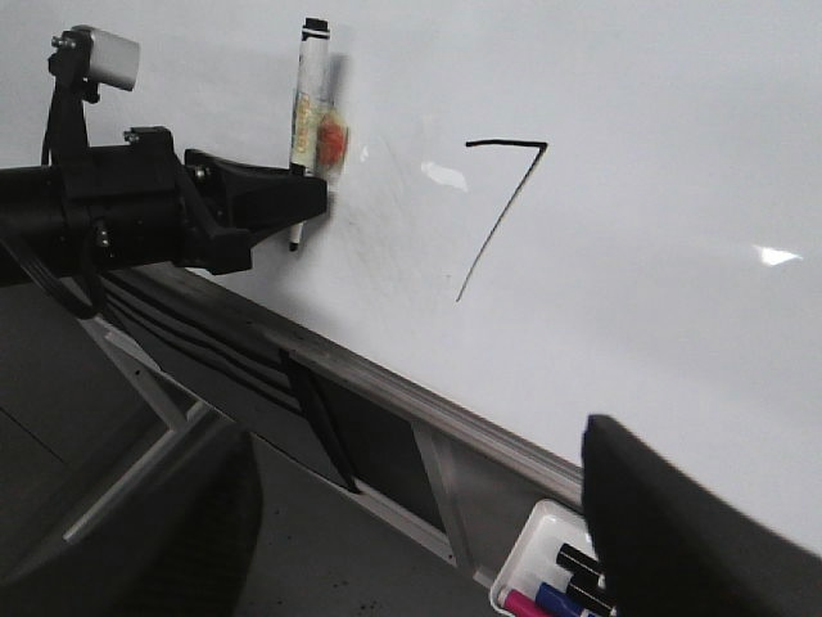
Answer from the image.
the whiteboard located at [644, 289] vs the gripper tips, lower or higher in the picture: higher
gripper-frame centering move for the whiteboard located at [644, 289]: 4.2 in to the right, 1.2 in down
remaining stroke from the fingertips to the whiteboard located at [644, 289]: 6.9 in
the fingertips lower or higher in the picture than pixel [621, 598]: higher
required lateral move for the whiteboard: right
